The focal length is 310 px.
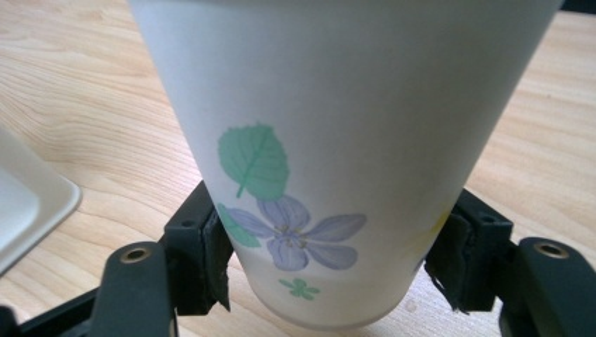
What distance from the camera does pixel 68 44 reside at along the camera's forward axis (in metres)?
0.309

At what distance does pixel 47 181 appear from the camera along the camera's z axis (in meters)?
0.165

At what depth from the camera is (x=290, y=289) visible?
0.072 metres

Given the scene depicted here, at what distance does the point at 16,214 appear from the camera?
164 mm

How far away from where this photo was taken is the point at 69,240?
16.8 centimetres

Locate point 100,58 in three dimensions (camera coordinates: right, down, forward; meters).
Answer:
(-0.187, -0.106, 0.289)

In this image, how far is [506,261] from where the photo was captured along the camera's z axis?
0.221 ft

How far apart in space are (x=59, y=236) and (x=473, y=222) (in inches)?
7.94

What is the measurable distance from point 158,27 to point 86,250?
0.558 feet

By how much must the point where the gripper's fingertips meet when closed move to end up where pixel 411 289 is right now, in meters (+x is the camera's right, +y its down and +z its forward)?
(0.045, 0.048, 0.030)

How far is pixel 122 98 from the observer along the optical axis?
0.247 meters

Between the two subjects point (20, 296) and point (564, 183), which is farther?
point (564, 183)

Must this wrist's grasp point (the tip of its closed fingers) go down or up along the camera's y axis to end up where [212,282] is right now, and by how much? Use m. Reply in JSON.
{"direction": "down", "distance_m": 0.019}

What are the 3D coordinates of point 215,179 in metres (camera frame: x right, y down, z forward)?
(-0.015, 0.002, 0.055)

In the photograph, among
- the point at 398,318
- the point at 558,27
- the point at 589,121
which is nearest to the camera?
the point at 398,318

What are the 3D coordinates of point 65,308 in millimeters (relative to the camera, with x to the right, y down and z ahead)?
(-46, 28, 60)

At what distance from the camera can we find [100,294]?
0.180ft

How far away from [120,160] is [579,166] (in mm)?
290

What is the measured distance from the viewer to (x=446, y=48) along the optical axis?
3.2cm

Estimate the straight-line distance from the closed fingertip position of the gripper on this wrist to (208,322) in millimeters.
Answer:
82

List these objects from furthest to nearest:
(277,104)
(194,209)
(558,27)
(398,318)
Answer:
(558,27)
(398,318)
(194,209)
(277,104)

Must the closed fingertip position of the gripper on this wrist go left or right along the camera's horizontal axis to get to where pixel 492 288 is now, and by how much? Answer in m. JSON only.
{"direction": "right", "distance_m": 0.037}

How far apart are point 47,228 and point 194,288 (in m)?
0.152

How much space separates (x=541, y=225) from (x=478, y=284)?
12.4 cm

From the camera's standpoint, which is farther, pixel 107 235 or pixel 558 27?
pixel 558 27

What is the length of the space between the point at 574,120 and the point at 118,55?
37.7 cm

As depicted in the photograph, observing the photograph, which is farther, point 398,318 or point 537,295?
point 398,318
